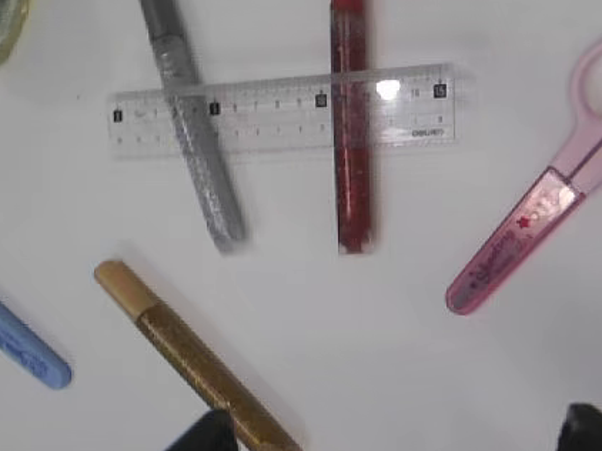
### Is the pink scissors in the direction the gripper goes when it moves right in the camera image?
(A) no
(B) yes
B

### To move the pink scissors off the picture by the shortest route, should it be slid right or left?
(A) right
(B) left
A

